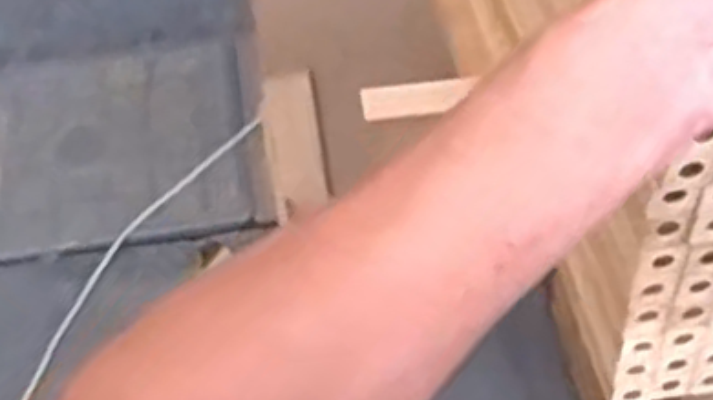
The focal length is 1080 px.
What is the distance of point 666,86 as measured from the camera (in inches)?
13.29

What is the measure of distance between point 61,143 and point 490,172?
1.558 m

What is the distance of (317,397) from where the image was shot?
349 millimetres

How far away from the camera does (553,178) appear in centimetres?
34.5

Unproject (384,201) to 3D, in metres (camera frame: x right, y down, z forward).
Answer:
(0.009, 0.000, 0.357)

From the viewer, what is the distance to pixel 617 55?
1.099 ft

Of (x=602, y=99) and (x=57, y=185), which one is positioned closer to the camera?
(x=602, y=99)

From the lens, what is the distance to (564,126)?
1.121 feet

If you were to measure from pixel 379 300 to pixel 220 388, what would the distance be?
5.8cm

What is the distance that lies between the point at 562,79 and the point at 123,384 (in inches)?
6.89

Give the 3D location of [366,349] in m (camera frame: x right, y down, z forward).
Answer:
(0.003, 0.048, 0.351)

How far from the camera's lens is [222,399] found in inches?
13.68

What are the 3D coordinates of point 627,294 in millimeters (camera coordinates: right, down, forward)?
(148, 51, 610)

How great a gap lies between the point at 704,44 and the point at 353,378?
14.9 centimetres

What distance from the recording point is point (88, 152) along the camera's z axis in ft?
6.029

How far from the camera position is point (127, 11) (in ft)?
6.521

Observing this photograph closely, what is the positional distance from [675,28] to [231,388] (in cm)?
17.6

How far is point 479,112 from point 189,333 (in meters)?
0.121

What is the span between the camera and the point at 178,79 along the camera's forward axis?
194.2cm
